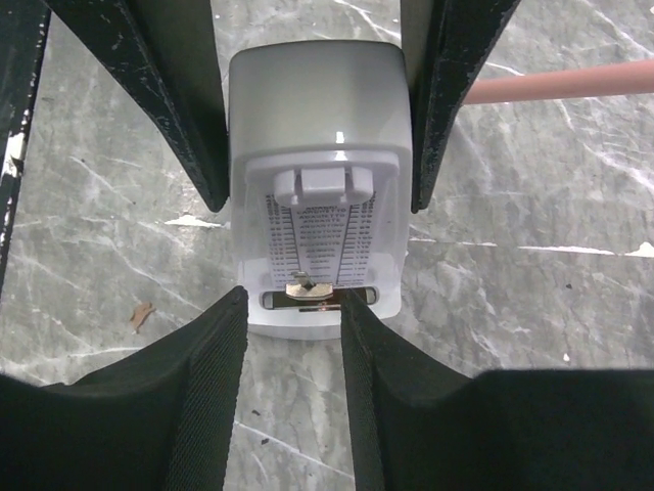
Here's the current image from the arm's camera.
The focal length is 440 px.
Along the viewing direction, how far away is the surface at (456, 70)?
3.5 inches
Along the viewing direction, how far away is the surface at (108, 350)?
10.6 inches
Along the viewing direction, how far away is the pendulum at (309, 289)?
6.4 inches
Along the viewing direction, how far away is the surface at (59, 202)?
11.1 inches
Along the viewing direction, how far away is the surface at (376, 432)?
2.7 inches
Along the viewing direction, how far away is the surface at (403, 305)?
11.2 inches
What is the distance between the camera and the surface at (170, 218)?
11.2 inches
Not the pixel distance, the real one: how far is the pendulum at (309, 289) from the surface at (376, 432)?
3.8 inches
